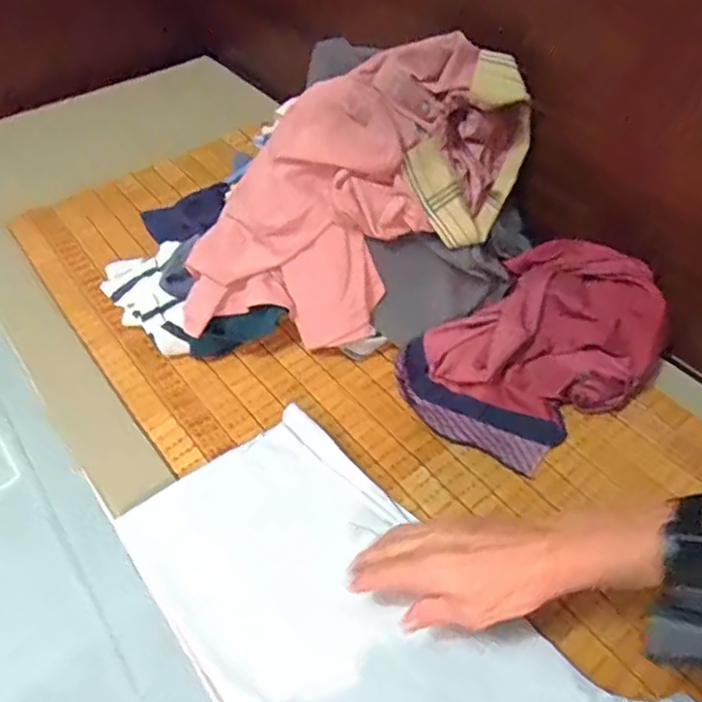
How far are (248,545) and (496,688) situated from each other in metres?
0.244

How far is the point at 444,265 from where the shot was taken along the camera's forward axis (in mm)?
745

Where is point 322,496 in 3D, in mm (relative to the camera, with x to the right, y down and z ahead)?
(-27, 139, 622)

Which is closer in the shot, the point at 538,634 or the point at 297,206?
the point at 538,634

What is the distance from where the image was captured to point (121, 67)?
49.61 inches

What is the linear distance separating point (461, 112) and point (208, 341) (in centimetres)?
38.8

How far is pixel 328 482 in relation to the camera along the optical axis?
2.065ft

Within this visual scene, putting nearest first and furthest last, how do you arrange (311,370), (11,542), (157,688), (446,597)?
(446,597)
(311,370)
(157,688)
(11,542)

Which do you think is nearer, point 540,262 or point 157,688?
point 540,262

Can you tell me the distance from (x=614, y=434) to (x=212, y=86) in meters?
0.969

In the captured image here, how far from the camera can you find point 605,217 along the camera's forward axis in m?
0.782

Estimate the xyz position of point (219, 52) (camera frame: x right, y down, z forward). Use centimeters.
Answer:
(-24.6, -56.0, 122.1)

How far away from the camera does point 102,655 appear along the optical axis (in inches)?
37.85

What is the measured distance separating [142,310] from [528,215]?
50.6cm

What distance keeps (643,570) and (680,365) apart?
1.306 ft

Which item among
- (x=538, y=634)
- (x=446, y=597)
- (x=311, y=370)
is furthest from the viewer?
(x=311, y=370)

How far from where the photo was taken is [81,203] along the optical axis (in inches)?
38.13

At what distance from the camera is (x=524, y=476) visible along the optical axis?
0.648m

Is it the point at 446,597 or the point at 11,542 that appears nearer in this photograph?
the point at 446,597

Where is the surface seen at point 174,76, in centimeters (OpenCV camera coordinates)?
(-33.4, -51.8, 122.9)

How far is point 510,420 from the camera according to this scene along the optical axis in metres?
0.684

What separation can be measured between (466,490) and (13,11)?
1.155 m

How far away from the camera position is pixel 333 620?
0.551 metres
